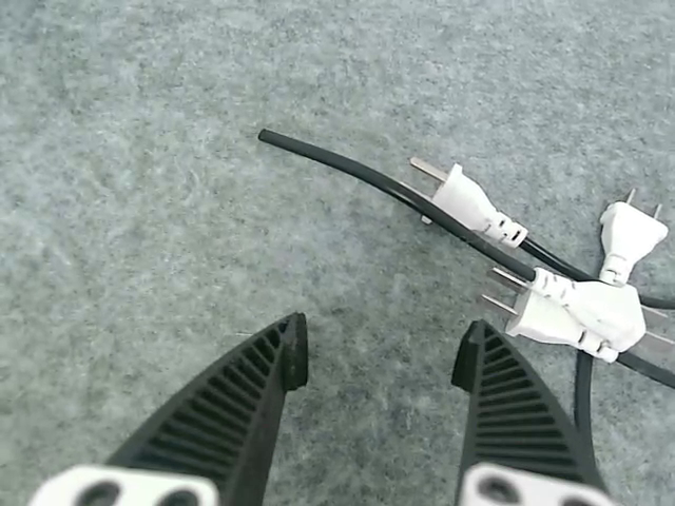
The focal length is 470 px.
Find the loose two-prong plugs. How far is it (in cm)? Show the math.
Location: (467, 202)
Edge pixels: (420, 159), (512, 247)
Apparent size = sqrt((512 - 420)**2 + (247 - 159)**2) = 127 px
True size ~ 5.0 cm
Distance = focal length * true size / apparent size = 470 * 5.0 / 127 = 18.5 cm
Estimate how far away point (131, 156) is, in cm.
18.6
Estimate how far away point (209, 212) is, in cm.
18.1
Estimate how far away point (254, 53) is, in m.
0.218
